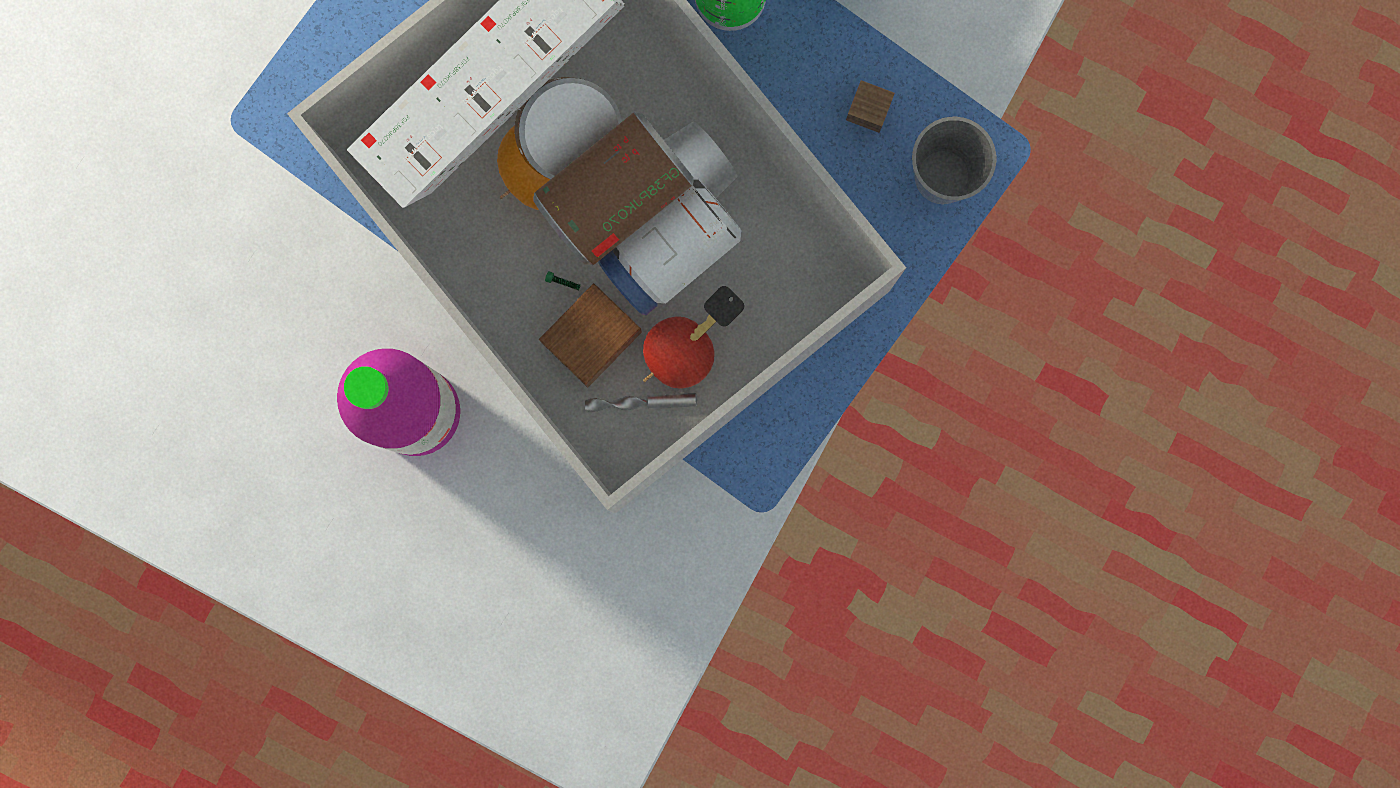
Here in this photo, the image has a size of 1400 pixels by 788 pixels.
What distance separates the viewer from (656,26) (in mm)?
2014

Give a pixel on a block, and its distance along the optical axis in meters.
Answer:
(870,106), 1.981 meters

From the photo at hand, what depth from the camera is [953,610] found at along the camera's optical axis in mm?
2880

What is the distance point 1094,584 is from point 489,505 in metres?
1.119

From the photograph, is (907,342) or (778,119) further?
(907,342)

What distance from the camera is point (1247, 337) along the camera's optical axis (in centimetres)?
290.1

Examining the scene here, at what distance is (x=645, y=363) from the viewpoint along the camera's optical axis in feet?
6.544

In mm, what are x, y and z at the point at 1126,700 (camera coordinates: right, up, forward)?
(522, -375, 2872)

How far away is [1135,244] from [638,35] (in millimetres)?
1081

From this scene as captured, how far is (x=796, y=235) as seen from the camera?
2002mm

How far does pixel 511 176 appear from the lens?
6.362 feet

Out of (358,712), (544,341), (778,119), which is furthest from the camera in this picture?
(358,712)

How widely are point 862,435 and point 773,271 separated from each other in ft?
3.013

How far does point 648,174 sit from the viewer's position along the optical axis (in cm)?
182.2

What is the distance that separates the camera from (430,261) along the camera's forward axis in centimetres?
200.1

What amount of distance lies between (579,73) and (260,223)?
302 millimetres

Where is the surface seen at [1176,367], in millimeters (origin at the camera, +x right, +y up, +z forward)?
(589, 33, 2899)

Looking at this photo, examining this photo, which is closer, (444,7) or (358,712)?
(444,7)

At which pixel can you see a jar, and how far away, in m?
(671,249), 1.863 m
